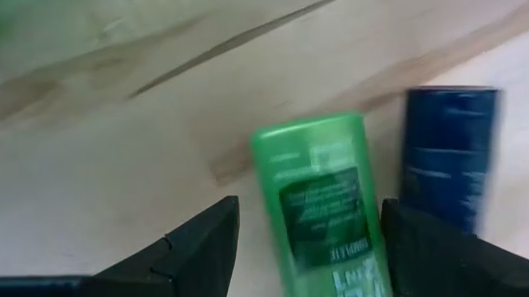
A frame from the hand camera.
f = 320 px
The horizontal direction the bright green little bottle must move in the image to reach the dark blue tube is right.
best vertical move in the frame to get closer to the dark blue tube: up
